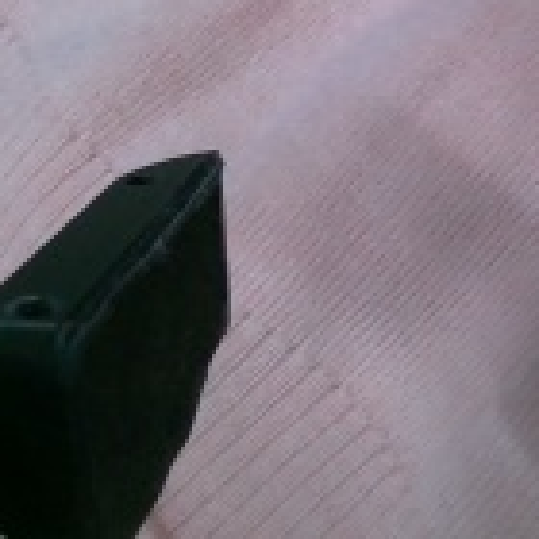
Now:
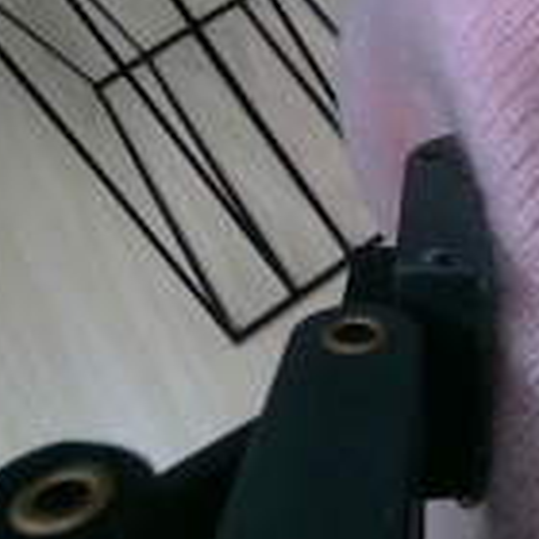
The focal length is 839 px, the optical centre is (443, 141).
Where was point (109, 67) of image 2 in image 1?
out of view
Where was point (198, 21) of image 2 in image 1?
out of view
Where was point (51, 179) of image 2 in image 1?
out of view
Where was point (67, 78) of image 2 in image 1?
out of view
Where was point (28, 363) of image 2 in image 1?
out of view
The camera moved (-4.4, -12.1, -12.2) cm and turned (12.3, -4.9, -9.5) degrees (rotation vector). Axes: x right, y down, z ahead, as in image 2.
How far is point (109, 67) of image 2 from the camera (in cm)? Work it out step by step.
Same point in image 1: out of view, so can't triangulate
Depth by eye ≈ 48.2 cm
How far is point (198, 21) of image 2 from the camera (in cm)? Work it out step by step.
Same point in image 1: out of view, so can't triangulate
Depth by eye ≈ 48.2 cm
